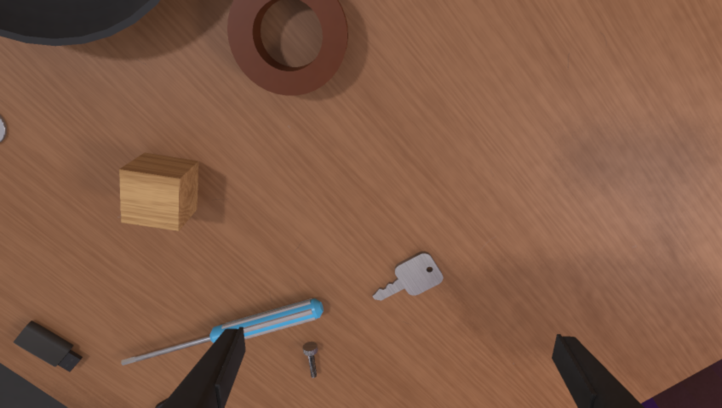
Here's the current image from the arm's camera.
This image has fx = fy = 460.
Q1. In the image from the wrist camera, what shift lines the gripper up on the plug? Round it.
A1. 21 centimetres left, 11 centimetres down

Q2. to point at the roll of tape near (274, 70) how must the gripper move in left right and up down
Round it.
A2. 5 centimetres left, 6 centimetres up

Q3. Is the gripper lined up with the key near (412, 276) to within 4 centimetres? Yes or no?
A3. no

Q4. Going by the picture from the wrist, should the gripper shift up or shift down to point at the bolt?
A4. down

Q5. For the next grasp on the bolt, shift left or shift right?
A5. left

